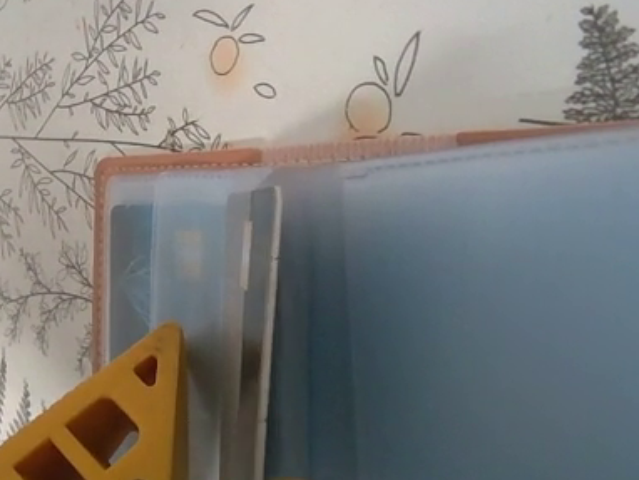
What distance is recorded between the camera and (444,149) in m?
0.108

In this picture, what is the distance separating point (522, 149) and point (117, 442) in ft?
0.280

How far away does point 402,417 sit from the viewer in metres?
0.109

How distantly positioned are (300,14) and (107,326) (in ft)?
0.298

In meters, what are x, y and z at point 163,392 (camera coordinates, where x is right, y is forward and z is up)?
(-0.029, 0.117, -0.028)

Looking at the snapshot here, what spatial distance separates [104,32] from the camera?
16.6cm

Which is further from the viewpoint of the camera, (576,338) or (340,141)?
(340,141)

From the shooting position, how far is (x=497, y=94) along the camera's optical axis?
0.102 meters

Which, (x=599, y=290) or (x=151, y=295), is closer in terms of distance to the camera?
(x=599, y=290)

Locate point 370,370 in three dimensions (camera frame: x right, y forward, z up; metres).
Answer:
(0.009, 0.113, -0.022)

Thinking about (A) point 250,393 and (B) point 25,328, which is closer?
(A) point 250,393

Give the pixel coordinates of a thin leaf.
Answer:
(250, 325)

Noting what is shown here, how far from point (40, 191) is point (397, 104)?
0.126 metres

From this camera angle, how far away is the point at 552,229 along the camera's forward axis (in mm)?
95

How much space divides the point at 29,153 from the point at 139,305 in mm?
77

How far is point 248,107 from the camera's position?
0.443ft

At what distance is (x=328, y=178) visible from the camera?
0.121 meters

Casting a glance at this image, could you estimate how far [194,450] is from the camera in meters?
0.132
